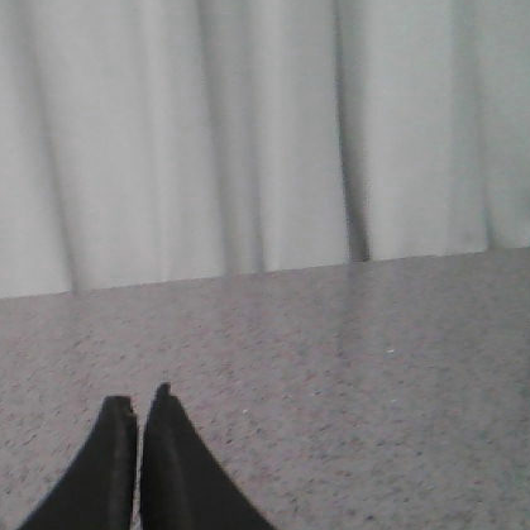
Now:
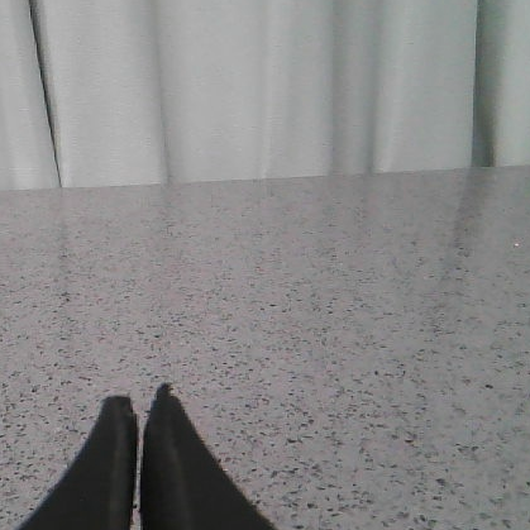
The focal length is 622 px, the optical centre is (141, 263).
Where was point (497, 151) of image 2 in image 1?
[371, 243]
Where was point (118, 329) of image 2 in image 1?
[27, 478]
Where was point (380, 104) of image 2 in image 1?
[266, 209]
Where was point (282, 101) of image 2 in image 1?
[178, 210]
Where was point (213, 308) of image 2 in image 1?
hidden
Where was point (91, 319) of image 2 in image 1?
[0, 467]
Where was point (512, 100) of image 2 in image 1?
[380, 202]
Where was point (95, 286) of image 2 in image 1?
[3, 424]
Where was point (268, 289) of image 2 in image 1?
hidden
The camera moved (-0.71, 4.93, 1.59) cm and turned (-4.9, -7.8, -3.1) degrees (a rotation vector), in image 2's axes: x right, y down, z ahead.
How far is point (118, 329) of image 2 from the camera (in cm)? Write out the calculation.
Same point in image 1: (27, 478)
Lens distortion: small
With the camera's turn undone = (27, 478) rotated by (4.9, 7.8, 3.1) degrees = (105, 413)
Shift in y = 413 - 329 = 84 px
Pixels from centre = 413 - 263 = 150 px
Depth = (focal length · move down - pixels from centre · move ahead) / shift = (622 · 4.93 - 150 · 1.59) / 84 = (3066.46 - 238.5) / 84 = 2827.96 / 84 = 33.7 cm
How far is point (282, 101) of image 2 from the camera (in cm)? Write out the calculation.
Same point in image 1: (178, 210)
Lens distortion: small
With the camera's turn undone = (178, 210) rotated by (4.9, 7.8, 3.1) degrees = (270, 159)
Shift in y = 159 - 101 = 58 px
Pixels from centre = 159 - 263 = -104 px
Depth = (focal length · move down - pixels from centre · move ahead) / shift = (622 · 4.93 - (-104) · 1.59) / 58 = (3066.46 - (-165.36)) / 58 = 3231.82 / 58 = 55.7 cm
